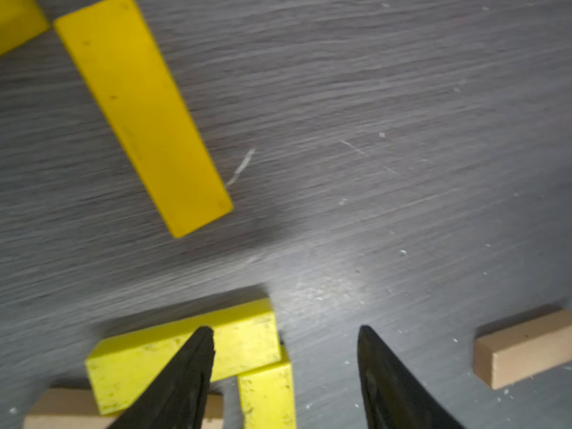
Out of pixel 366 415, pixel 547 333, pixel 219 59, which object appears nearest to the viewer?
pixel 366 415

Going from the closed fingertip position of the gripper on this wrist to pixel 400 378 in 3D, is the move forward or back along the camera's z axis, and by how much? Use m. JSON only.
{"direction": "back", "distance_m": 0.027}

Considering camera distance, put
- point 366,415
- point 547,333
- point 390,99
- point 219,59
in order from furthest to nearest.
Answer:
1. point 547,333
2. point 390,99
3. point 219,59
4. point 366,415

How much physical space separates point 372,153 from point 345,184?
23mm

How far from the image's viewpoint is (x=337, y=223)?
0.456 feet

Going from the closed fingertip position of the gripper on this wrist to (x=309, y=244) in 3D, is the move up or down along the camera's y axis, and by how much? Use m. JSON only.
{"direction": "up", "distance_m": 0.032}

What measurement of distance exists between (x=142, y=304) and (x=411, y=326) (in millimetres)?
165

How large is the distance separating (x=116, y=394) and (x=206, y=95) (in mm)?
137

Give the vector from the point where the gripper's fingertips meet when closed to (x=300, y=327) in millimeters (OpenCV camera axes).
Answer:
(11, 15, 48)

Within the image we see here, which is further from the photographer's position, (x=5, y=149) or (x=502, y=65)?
(x=502, y=65)

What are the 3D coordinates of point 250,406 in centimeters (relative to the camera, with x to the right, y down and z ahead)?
(-1.9, 9.5, 13.0)

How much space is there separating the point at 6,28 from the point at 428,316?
251 millimetres

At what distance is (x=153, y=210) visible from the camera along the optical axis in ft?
0.374

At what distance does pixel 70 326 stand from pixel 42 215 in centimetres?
5.2

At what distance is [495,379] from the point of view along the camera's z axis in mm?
172

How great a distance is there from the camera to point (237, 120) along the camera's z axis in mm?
117

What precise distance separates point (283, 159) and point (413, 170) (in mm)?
79

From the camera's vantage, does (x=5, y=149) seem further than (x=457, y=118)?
No

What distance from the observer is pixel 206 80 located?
11.0 cm

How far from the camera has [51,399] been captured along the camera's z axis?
0.114 m

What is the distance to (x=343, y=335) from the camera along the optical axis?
0.504 ft

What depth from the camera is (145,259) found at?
0.117 meters

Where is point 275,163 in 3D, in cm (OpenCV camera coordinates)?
(-0.6, -2.5, 12.4)

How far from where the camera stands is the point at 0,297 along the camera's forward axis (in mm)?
105

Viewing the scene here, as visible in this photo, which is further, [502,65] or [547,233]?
[547,233]

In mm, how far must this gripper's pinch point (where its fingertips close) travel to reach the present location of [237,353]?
39

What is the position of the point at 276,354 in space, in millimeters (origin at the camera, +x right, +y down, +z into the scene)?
(-5, 69, 128)
